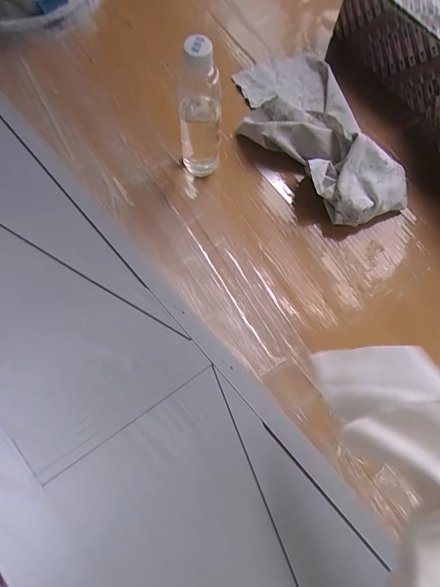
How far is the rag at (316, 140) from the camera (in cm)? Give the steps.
Opposite edges: (252, 64), (366, 223)
Physical size ~ 30.5 cm
Size in pixels = sqrt((366 - 252)**2 + (223 - 64)**2) = 196 px
Focal length ~ 330 px
Distance = focal length * physical size / size in pixels = 330 * 30.5 / 196 = 51.4 cm
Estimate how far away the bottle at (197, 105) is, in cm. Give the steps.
Opposite edges: (199, 33), (199, 177)
Physical size ~ 18.8 cm
Size in pixels = 177 - 33 = 144 px
Distance = focal length * physical size / size in pixels = 330 * 18.8 / 144 = 43.1 cm
